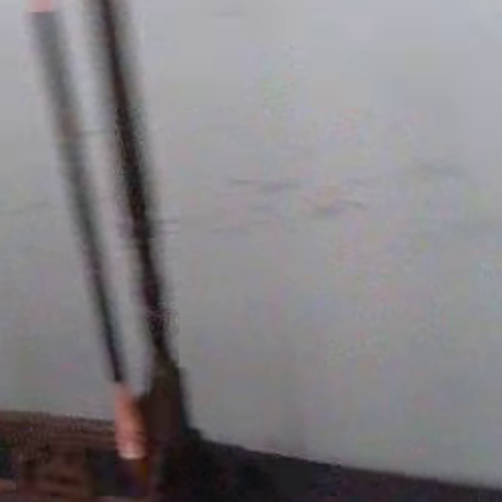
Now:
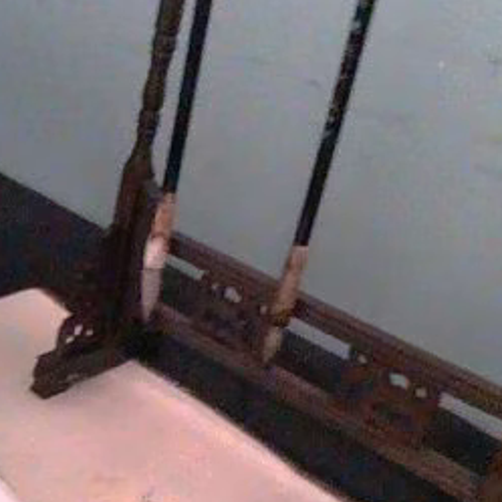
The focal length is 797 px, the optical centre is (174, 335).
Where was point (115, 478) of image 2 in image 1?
out of view
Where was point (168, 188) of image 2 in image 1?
out of view
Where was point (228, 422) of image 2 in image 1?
out of view
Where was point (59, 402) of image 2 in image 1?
out of view
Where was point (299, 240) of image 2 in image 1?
out of view
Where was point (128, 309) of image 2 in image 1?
out of view
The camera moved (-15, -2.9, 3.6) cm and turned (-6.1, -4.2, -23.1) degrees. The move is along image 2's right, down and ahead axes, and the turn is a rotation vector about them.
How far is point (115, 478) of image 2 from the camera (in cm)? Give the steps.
In image 1: out of view, so can't triangulate
Depth ~ 41.8 cm
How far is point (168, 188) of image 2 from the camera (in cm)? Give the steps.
In image 1: out of view, so can't triangulate
Depth ~ 41.9 cm
